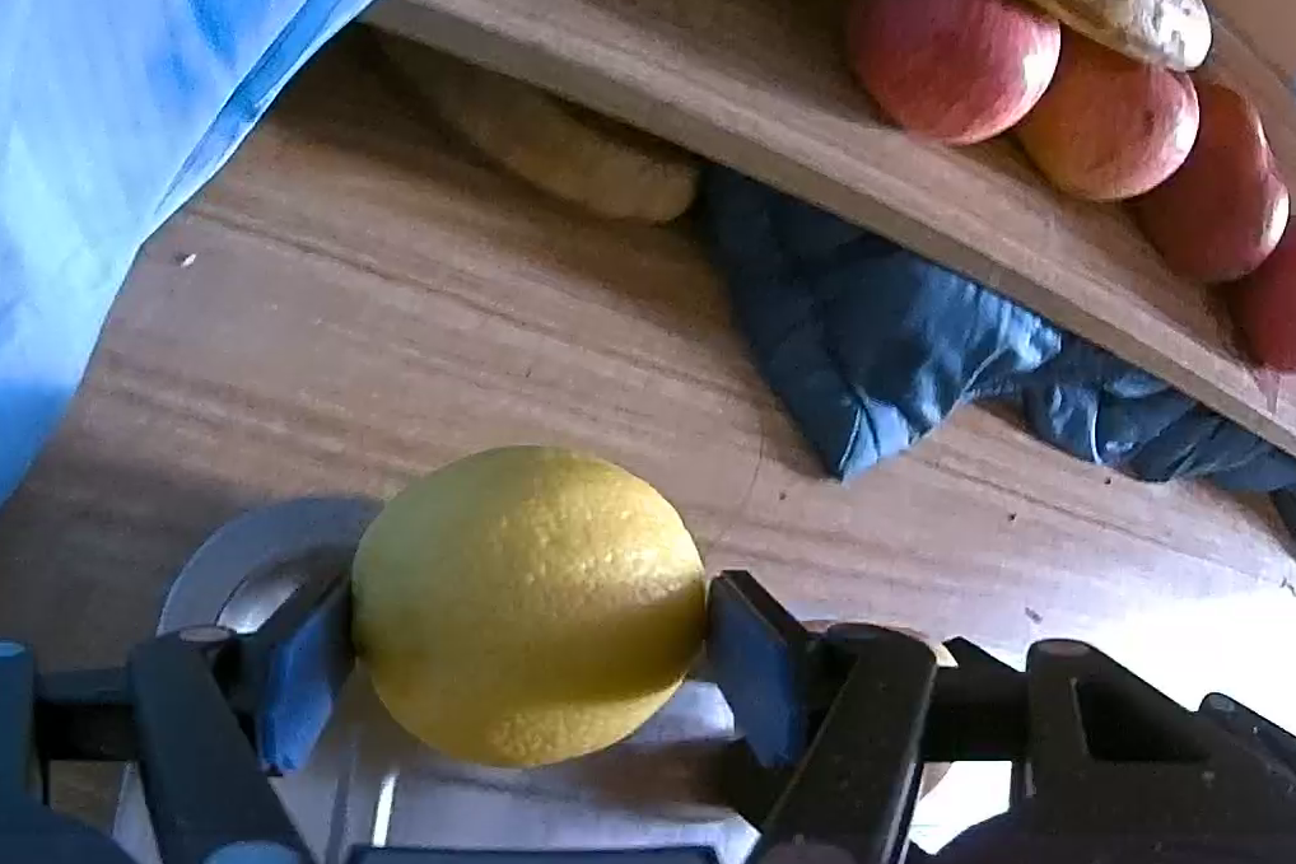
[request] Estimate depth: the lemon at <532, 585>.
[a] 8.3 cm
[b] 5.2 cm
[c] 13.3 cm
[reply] [c]
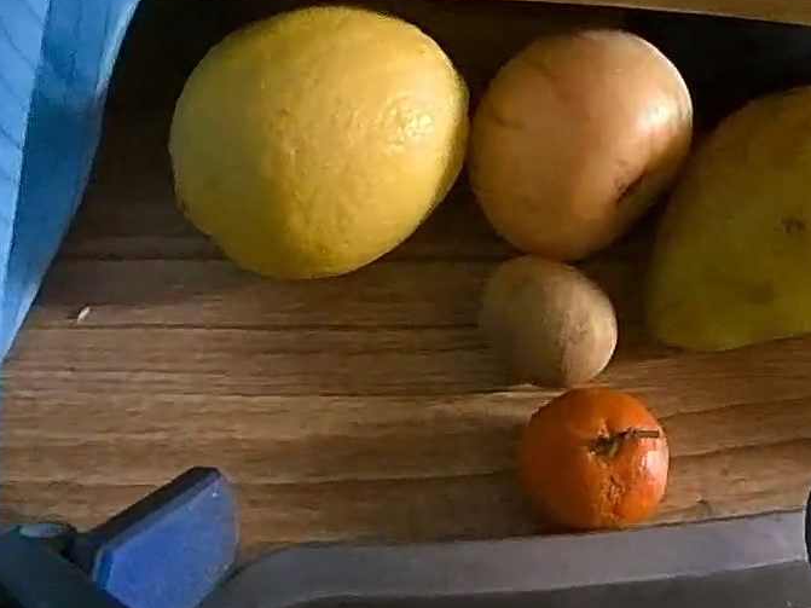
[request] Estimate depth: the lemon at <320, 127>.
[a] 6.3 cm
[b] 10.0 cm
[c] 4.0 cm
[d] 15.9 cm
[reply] [d]
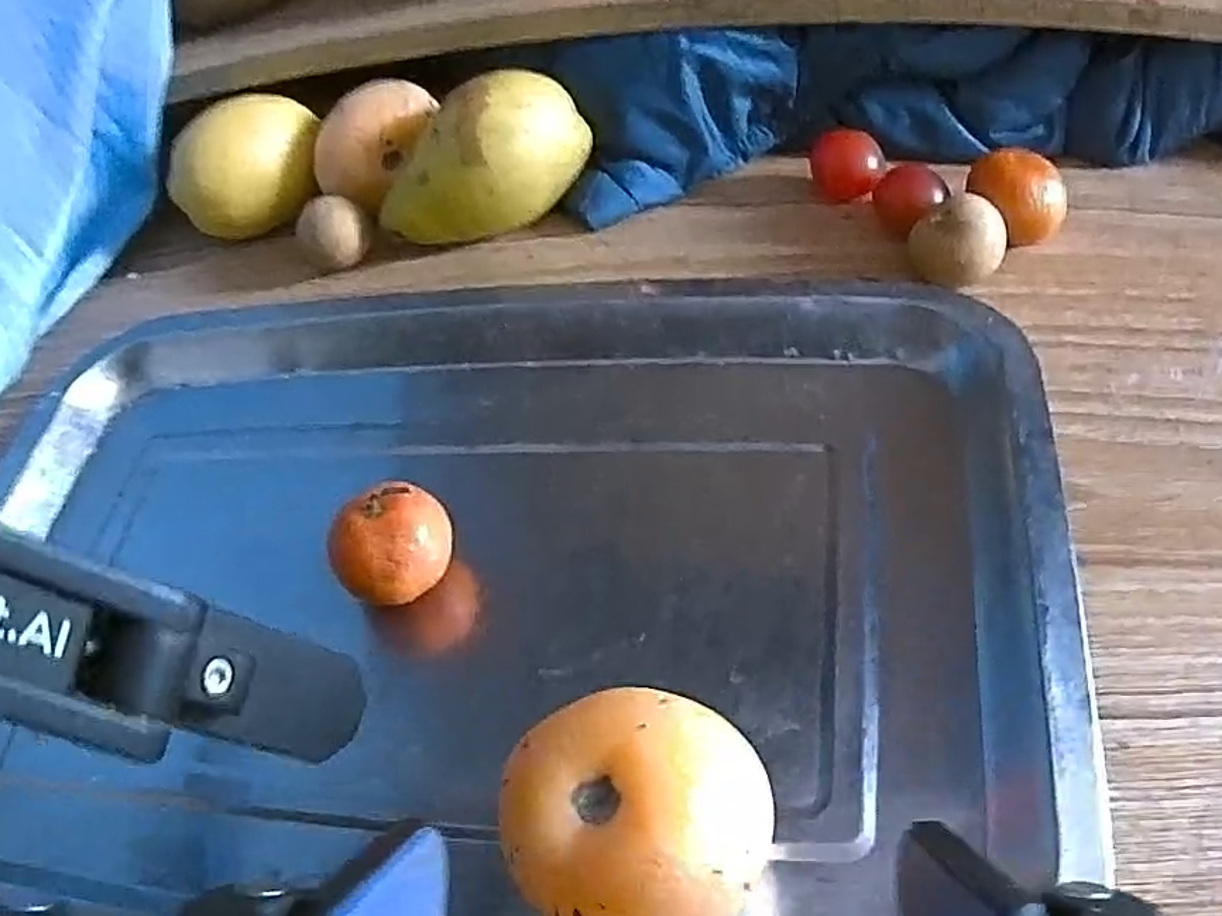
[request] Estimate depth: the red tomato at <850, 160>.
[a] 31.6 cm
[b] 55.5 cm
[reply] [a]
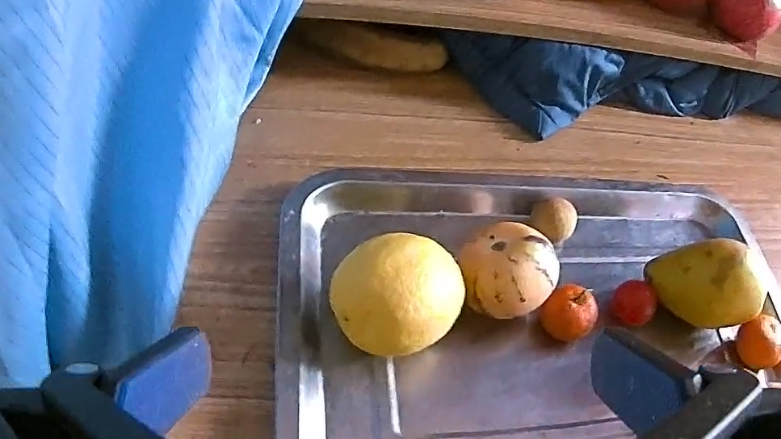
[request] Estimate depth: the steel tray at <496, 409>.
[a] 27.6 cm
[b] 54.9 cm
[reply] [a]
